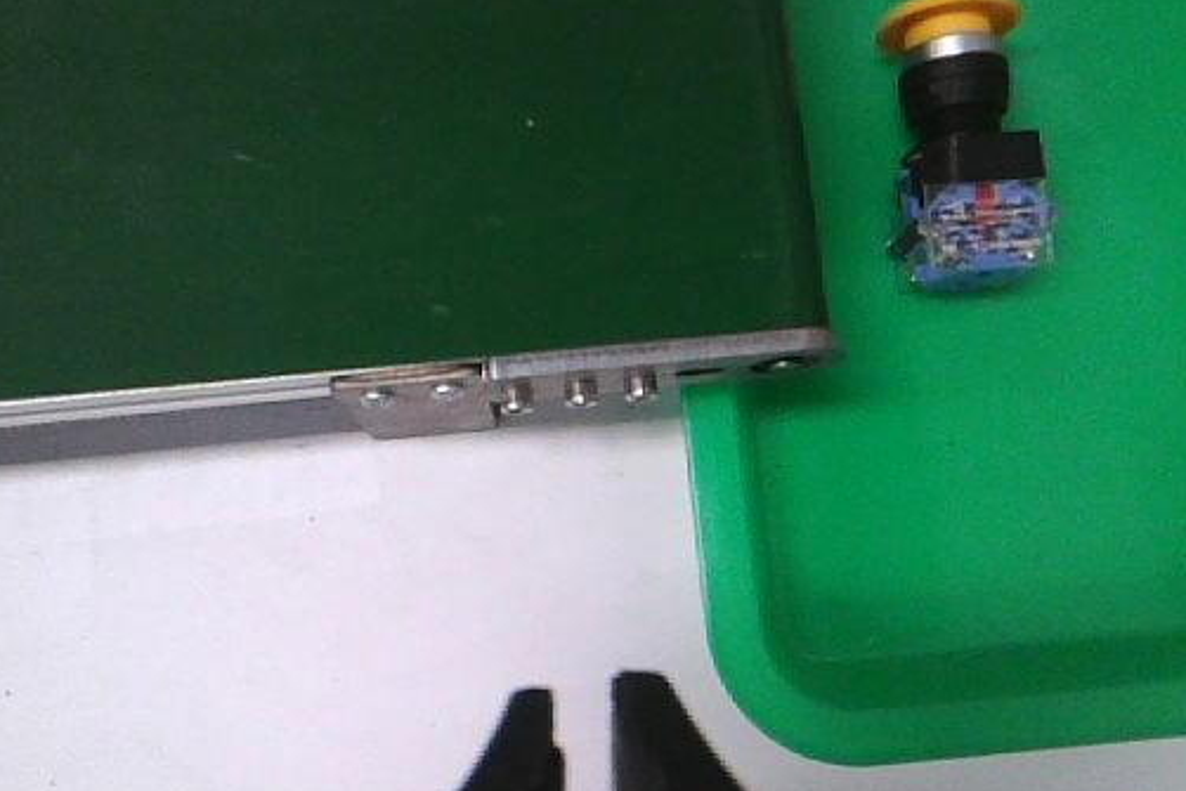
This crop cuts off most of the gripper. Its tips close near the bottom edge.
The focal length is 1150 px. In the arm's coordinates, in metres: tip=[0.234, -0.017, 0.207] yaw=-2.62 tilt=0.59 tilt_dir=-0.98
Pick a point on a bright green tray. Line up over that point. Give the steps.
Bright green tray: pixel (1154, 530)
Spot straight below the gripper: (602, 770)
Error right in the picture ~ 0.140 m
Error up in the picture ~ 0.051 m
Picture right, in the arm's axes = (cos(yaw), sin(yaw)) = (cos(-2.62), sin(-2.62)) = (-0.867, -0.498)
Picture up, in the arm's axes = (-sin(yaw), cos(yaw)) = (0.498, -0.867)
Move = error right * picture right + error up * picture up = 0.140 * (-0.867, -0.498) + 0.051 * (0.498, -0.867) = (-0.096, -0.114) m
New position = tip + move = (0.234, -0.017) + (-0.096, -0.114) = (0.138, -0.131) m
Distance to move = sqrt((-0.096)**2 + (-0.114)**2) = 0.149 m
Lined up before the move (within 0.02 m)? 0.149 >= 0.02, so no
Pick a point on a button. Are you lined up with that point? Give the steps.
Button: pixel (965, 140)
Spot straight below the gripper: (602, 770)
Error right in the picture ~ 0.092 m
Error up in the picture ~ 0.149 m
Picture right, in the arm's axes = (cos(yaw), sin(yaw)) = (cos(-2.62), sin(-2.62)) = (-0.867, -0.498)
Picture up, in the arm's axes = (-sin(yaw), cos(yaw)) = (0.498, -0.867)
Move = error right * picture right + error up * picture up = 0.092 * (-0.867, -0.498) + 0.149 * (0.498, -0.867) = (-0.006, -0.175) m
New position = tip + move = (0.234, -0.017) + (-0.006, -0.175) = (0.228, -0.192) m
Distance to move = sqrt((-0.006)**2 + (-0.175)**2) = 0.175 m
Lined up (within 0.02 m)? 0.175 >= 0.02, so no
